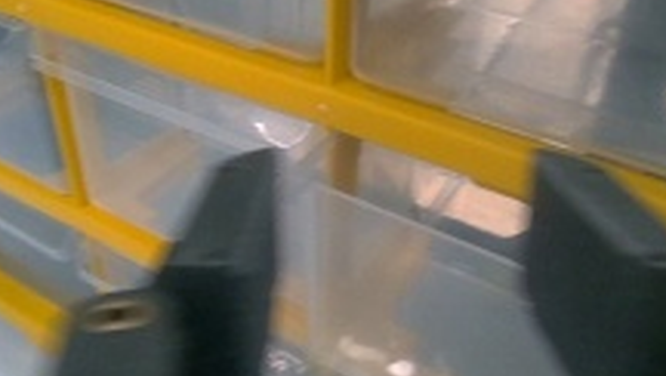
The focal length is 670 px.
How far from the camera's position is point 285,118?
0.191 metres

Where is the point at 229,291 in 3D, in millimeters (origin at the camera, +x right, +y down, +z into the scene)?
(-12, 12, 76)

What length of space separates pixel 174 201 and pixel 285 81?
0.089 metres

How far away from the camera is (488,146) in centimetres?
15.7

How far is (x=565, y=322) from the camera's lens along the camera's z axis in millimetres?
93

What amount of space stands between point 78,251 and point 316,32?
171mm

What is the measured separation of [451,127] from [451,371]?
0.079 metres

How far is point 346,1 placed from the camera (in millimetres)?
164

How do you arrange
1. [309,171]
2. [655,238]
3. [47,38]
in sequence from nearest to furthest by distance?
1. [655,238]
2. [309,171]
3. [47,38]

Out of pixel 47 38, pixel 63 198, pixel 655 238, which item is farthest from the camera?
pixel 63 198

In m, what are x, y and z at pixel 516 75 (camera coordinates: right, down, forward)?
(0.042, -0.026, 0.154)

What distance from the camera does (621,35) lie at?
13.8 centimetres

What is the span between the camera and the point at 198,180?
234 millimetres

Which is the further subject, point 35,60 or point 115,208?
point 115,208

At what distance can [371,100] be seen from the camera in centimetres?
17.0

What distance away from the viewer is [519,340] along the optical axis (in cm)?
18.2

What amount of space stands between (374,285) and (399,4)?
8.2cm

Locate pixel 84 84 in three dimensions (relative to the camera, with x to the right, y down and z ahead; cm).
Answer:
(-8.4, -3.5, 22.8)

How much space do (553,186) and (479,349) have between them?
10.7 cm

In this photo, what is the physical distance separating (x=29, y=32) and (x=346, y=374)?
160 millimetres

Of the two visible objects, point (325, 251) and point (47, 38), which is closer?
point (325, 251)

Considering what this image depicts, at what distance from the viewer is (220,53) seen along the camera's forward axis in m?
0.191

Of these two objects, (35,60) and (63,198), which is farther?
(63,198)
